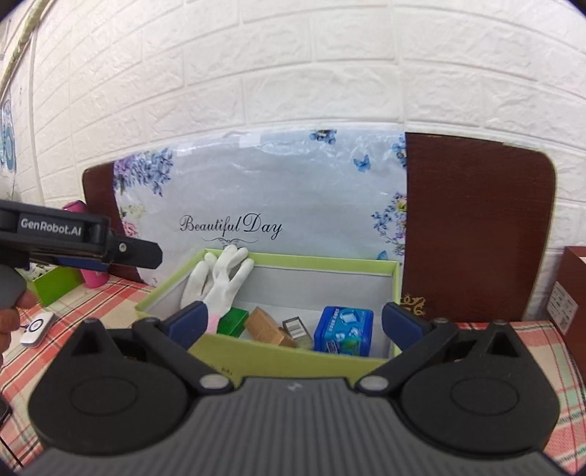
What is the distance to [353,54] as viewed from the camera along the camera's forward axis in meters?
0.266

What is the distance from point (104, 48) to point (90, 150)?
231 mm

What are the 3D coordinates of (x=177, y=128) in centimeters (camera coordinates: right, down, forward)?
(-18.1, -17.0, 37.4)

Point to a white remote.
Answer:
[37,328]

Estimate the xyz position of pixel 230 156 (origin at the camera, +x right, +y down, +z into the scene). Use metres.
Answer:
(-0.083, -0.105, 0.340)

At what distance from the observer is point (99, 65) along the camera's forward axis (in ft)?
1.217

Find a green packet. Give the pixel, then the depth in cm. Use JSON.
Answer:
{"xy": [233, 320], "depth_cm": 35.0}

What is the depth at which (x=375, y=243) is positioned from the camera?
322 mm

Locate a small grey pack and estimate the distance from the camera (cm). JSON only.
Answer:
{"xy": [296, 328], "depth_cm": 32.0}

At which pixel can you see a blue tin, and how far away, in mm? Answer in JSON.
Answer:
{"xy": [346, 330], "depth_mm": 263}

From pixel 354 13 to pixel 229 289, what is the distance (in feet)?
1.293

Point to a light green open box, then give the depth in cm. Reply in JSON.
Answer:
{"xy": [293, 357], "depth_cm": 20.6}

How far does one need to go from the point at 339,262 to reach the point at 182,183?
25.2 cm

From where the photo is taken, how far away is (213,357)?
0.812ft

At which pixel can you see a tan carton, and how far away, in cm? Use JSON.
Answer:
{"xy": [266, 326], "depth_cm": 31.1}

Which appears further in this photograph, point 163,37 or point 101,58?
point 101,58

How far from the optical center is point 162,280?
0.481 m

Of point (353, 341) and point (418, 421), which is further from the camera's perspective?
point (353, 341)

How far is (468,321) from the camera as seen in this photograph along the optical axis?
1.039 feet

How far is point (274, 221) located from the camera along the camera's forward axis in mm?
353

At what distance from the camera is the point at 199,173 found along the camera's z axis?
36.2 cm

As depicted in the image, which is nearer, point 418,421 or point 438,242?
point 418,421

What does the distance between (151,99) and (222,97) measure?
144mm
